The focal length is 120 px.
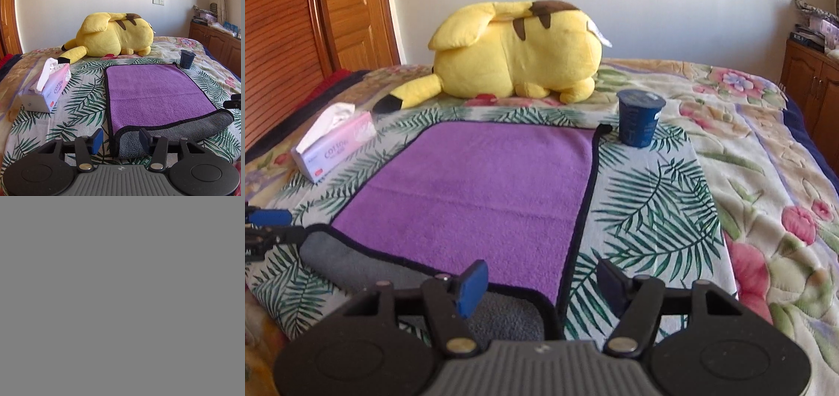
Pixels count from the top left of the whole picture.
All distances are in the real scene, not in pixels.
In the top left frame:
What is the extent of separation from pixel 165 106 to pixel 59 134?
230 mm

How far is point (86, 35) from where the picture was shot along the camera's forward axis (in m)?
0.464

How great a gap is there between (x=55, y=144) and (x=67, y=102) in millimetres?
203

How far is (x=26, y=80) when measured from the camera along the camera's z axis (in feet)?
1.217

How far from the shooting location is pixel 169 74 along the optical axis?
380 mm

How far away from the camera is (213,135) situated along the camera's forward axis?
196 mm

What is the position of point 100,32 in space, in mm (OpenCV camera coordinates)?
(-88, -287, 472)

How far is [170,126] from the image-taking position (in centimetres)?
21.1

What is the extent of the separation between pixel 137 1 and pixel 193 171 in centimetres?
170.0

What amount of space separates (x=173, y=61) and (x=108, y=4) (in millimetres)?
1247

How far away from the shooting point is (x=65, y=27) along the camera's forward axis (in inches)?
48.62

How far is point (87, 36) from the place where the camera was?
0.464m

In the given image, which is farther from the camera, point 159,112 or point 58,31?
point 58,31

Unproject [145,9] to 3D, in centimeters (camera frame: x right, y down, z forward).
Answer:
(32.0, -116.0, 124.6)

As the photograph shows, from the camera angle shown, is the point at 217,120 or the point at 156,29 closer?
the point at 217,120

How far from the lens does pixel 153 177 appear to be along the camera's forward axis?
0.160 ft

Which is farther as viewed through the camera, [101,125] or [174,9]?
[174,9]
